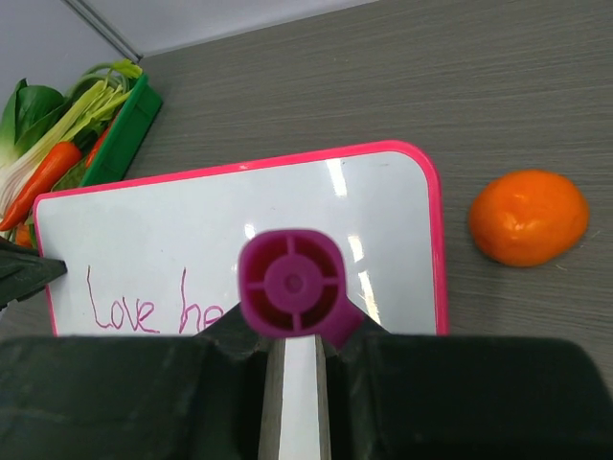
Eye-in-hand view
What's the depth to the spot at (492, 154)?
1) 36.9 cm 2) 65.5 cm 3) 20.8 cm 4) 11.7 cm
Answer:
1
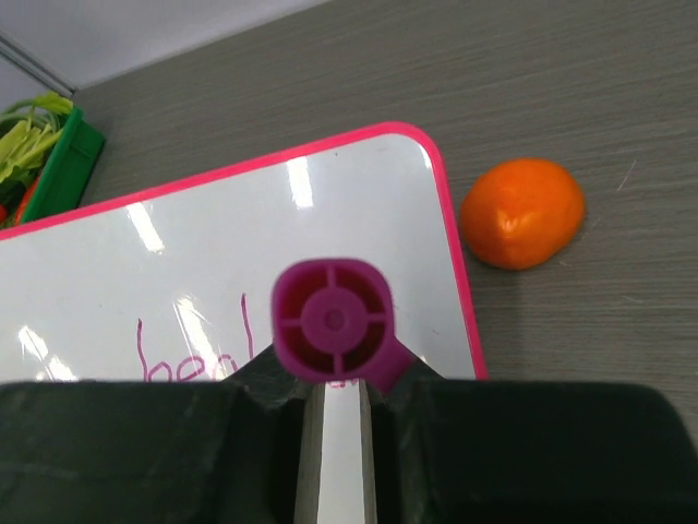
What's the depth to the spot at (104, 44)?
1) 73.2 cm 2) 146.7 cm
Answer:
1
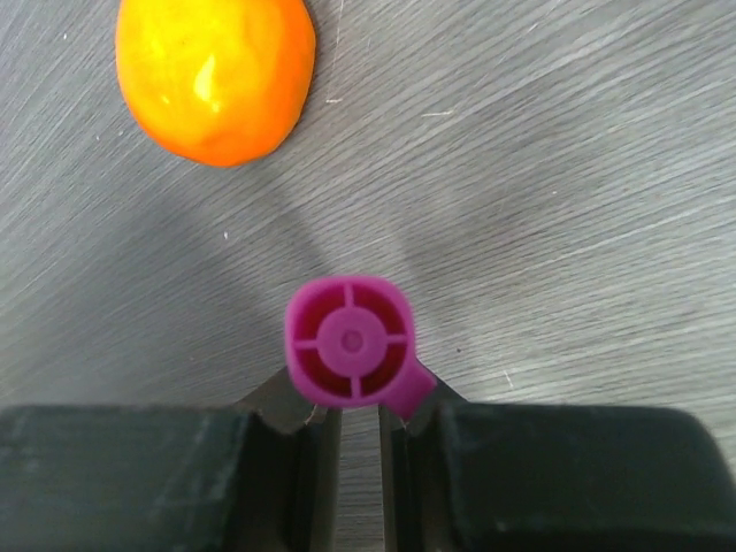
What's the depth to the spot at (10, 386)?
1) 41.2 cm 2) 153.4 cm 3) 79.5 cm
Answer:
1
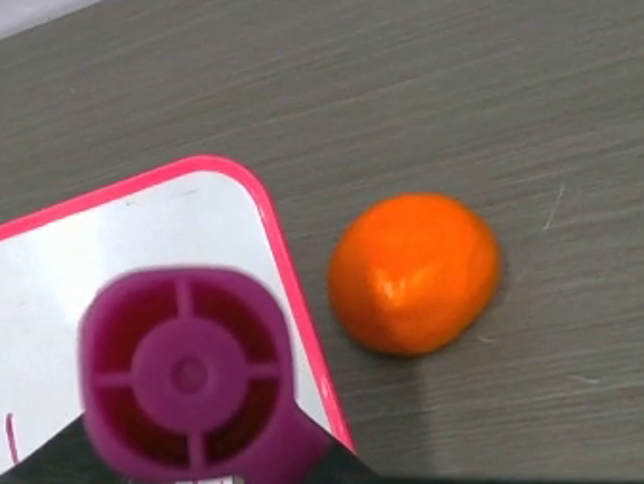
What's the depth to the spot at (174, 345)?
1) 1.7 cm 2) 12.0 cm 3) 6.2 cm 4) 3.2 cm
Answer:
3
